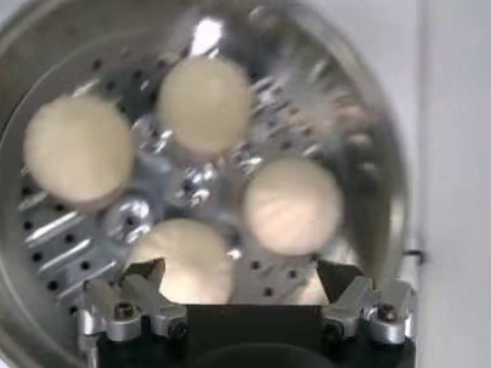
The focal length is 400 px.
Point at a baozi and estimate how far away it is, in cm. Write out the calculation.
Location: (79, 147)
Edge pixels: (51, 102), (107, 195)
Size in pixels = √((107 - 51)² + (195 - 102)²) = 109 px
Actual size ≈ 7.7 cm
Depth = focal length × actual size / size in pixels = 400 × 7.7 / 109 = 28.3 cm
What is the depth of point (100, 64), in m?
0.329
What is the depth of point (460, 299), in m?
0.504
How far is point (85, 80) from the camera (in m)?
0.325
